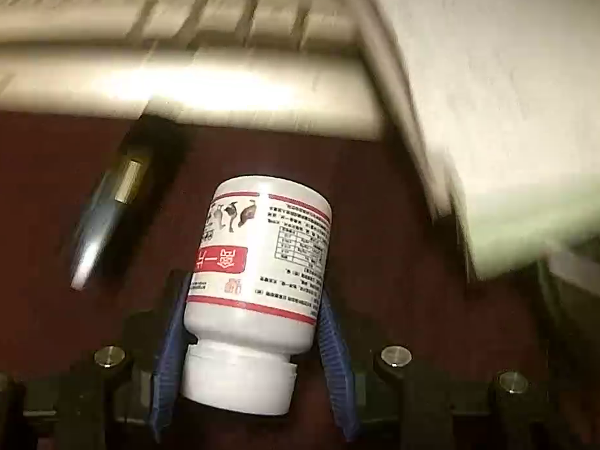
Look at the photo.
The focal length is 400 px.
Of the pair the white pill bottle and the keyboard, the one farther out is the keyboard.
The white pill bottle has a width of 0.03 m.
